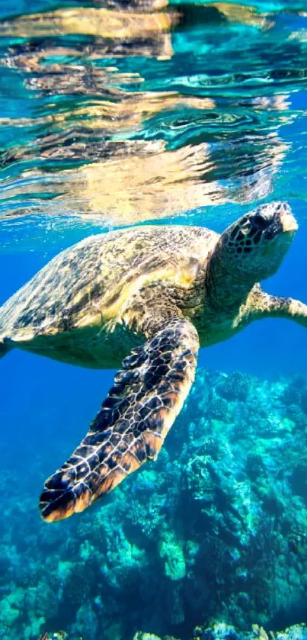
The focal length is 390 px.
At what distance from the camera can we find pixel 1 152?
8984 mm

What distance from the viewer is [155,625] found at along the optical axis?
8516 millimetres

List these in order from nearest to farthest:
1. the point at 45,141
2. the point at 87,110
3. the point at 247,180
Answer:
1. the point at 87,110
2. the point at 45,141
3. the point at 247,180

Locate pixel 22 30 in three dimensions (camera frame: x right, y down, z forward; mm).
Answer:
(-1598, -3531, 4770)

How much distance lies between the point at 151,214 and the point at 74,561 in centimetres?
1483

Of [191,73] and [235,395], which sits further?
[235,395]

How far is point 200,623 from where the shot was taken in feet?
26.5

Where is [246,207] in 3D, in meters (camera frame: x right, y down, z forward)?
(5.29, -6.37, 22.23)

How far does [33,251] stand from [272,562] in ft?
88.0

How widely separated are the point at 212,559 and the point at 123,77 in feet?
32.4

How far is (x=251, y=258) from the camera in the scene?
4148 mm

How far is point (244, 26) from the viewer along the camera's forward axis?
5.39 meters

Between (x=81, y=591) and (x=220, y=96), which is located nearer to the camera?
(x=220, y=96)

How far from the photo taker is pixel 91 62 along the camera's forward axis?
5688mm

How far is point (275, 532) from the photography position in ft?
31.5

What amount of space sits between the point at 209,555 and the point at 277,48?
1009 cm

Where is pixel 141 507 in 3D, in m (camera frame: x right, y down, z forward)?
(-0.39, 5.92, 12.36)

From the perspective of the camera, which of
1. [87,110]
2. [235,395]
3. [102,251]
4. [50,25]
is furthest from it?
[235,395]

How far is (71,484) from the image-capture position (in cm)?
253

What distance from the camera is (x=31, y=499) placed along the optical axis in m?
21.8

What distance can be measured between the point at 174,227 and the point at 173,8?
2808mm

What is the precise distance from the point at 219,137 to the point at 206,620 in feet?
35.8

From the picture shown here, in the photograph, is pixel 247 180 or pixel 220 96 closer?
pixel 220 96
